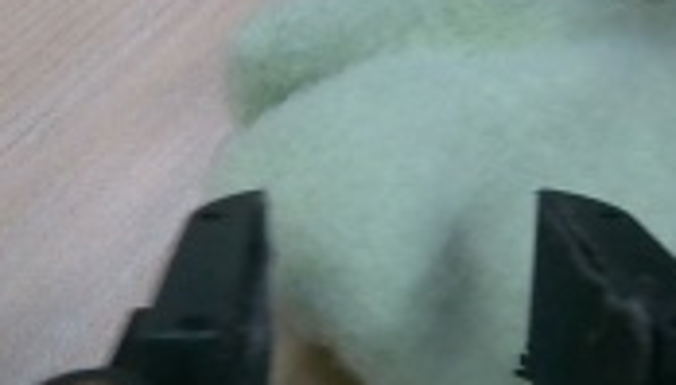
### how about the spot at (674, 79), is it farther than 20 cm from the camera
no

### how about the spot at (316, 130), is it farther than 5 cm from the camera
yes

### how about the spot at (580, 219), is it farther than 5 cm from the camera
yes

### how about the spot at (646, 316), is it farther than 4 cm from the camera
yes

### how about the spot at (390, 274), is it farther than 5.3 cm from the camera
yes

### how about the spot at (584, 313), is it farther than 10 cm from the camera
no

